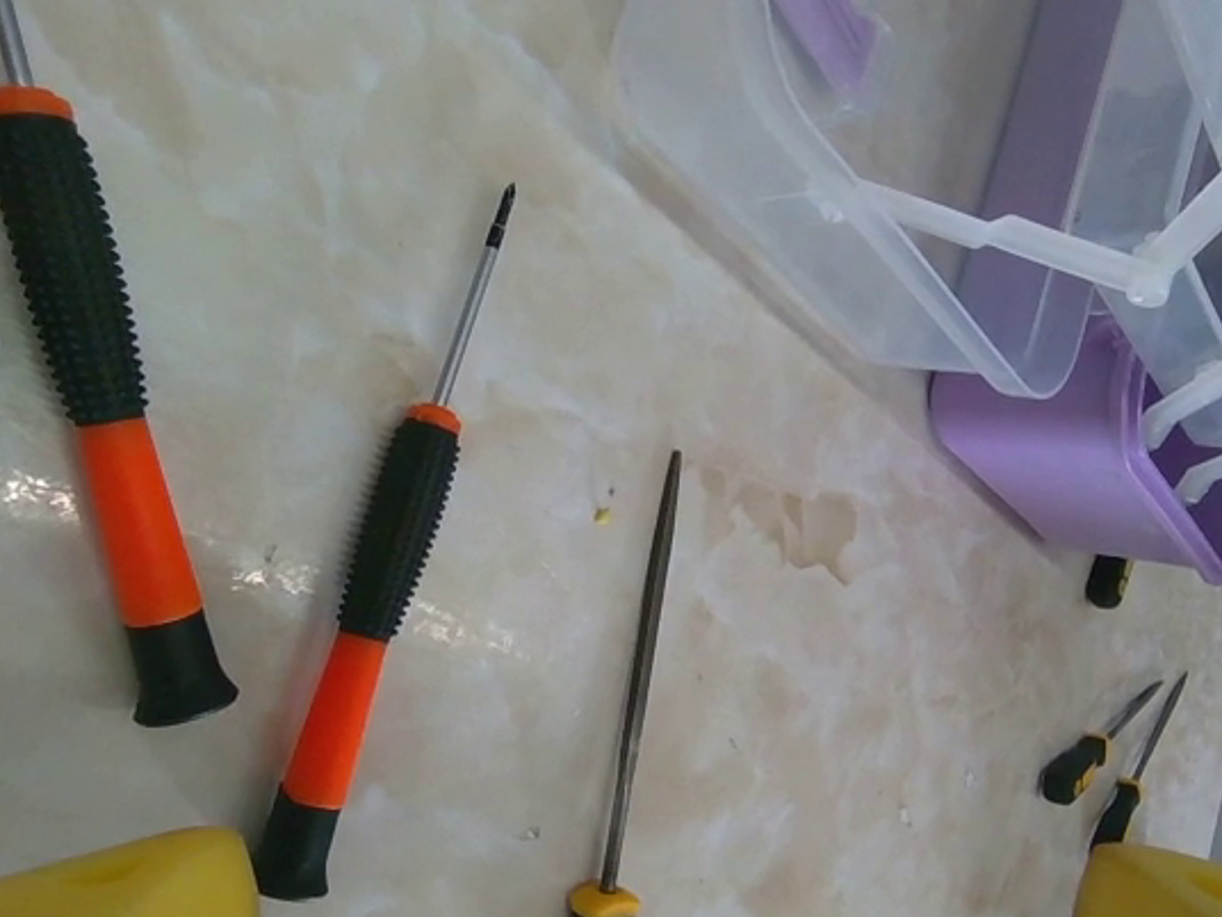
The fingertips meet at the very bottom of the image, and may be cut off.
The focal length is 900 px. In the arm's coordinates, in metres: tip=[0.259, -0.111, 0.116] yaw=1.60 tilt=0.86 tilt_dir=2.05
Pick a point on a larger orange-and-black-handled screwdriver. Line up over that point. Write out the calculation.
Larger orange-and-black-handled screwdriver: pixel (106, 386)
Spot straight below the gripper: (264, 691)
Gap right in the picture ~ -0.025 m
Gap up in the picture ~ 0.055 m
Picture right, in the arm's axes = (cos(yaw), sin(yaw)) = (cos(1.60), sin(1.60)) = (-0.029, 1.000)
Picture up, in the arm's axes = (-sin(yaw), cos(yaw)) = (-1.000, -0.029)
Move = gap right * picture right + gap up * picture up = -0.025 * (-0.029, 1.000) + 0.055 * (-1.000, -0.029) = (-0.054, -0.027) m
New position = tip + move = (0.259, -0.111) + (-0.054, -0.027) = (0.205, -0.138) m
Length of the move = sqrt((-0.054)**2 + (-0.027)**2) = 0.060 m
Lined up to begin with (within 0.02 m)? 0.060 >= 0.02, so no
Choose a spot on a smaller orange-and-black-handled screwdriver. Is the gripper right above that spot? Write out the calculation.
Smaller orange-and-black-handled screwdriver: pixel (368, 617)
Spot straight below the gripper: (264, 691)
Gap right in the picture ~ 0.015 m
Gap up in the picture ~ 0.014 m
Picture right, in the arm's axes = (cos(yaw), sin(yaw)) = (cos(1.60), sin(1.60)) = (-0.029, 1.000)
Picture up, in the arm's axes = (-sin(yaw), cos(yaw)) = (-1.000, -0.029)
Move = gap right * picture right + gap up * picture up = 0.015 * (-0.029, 1.000) + 0.014 * (-1.000, -0.029) = (-0.014, 0.015) m
New position = tip + move = (0.259, -0.111) + (-0.014, 0.015) = (0.245, -0.096) m
Length of the move = sqrt((-0.014)**2 + 0.015**2) = 0.021 m
Lined up (within 0.02 m)? 0.021 >= 0.02, so no
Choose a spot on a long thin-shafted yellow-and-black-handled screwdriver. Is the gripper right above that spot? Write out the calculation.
Long thin-shafted yellow-and-black-handled screwdriver: pixel (628, 751)
Spot straight below the gripper: (264, 691)
Gap right in the picture ~ 0.089 m
Gap up in the picture ~ -0.032 m
Picture right, in the arm's axes = (cos(yaw), sin(yaw)) = (cos(1.60), sin(1.60)) = (-0.029, 1.000)
Picture up, in the arm's axes = (-sin(yaw), cos(yaw)) = (-1.000, -0.029)
Move = gap right * picture right + gap up * picture up = 0.089 * (-0.029, 1.000) + (-0.032) * (-1.000, -0.029) = (0.029, 0.090) m
New position = tip + move = (0.259, -0.111) + (0.029, 0.090) = (0.288, -0.021) m
Length of the move = sqrt(0.029**2 + 0.090**2) = 0.095 m
Lined up (within 0.02 m)? 0.095 >= 0.02, so no
